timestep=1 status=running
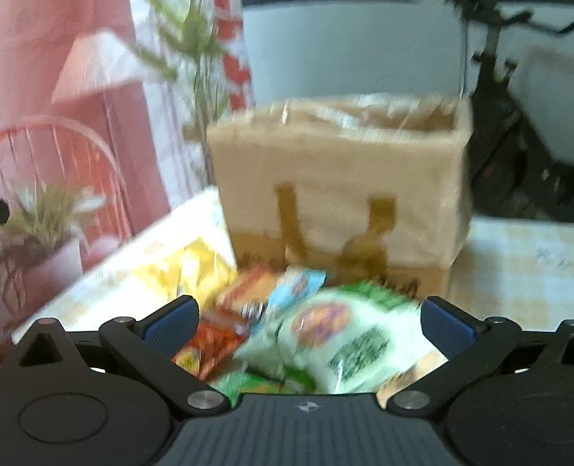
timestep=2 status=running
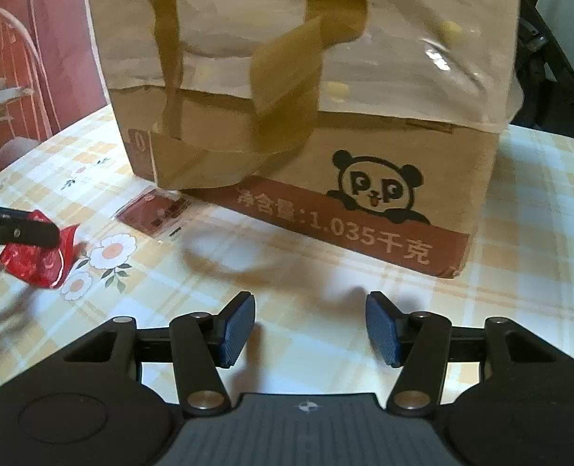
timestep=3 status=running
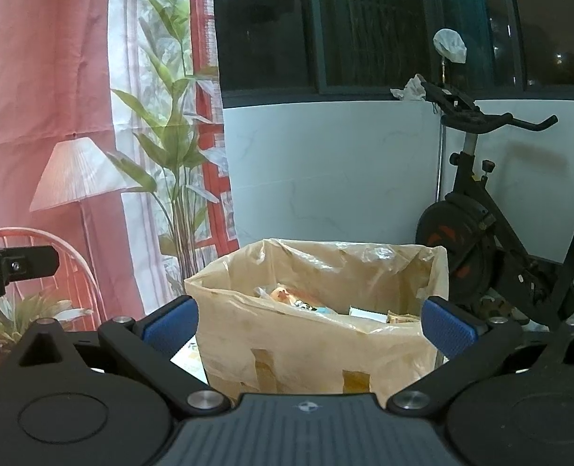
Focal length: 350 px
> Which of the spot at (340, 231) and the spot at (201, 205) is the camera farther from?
the spot at (340, 231)
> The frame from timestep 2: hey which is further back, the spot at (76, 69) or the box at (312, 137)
the spot at (76, 69)
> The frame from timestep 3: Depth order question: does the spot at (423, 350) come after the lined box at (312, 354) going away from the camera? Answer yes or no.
no
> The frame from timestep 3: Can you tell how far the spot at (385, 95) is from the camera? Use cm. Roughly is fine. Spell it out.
one hundred sixty centimetres
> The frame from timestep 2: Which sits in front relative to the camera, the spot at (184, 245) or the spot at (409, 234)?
the spot at (409, 234)
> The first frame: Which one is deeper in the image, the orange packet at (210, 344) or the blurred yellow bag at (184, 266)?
the blurred yellow bag
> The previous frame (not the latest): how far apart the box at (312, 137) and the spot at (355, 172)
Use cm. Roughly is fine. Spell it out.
three centimetres
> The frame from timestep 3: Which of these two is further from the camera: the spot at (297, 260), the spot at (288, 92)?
the spot at (288, 92)
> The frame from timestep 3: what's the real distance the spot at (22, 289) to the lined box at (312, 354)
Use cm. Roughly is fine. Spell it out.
fifty-three centimetres
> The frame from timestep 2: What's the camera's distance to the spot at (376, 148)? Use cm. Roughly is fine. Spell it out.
sixteen centimetres
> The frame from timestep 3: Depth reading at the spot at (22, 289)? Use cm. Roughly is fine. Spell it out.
fifty centimetres
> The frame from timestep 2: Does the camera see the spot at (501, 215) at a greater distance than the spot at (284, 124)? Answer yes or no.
yes
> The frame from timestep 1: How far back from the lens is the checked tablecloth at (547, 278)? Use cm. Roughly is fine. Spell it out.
thirty-nine centimetres
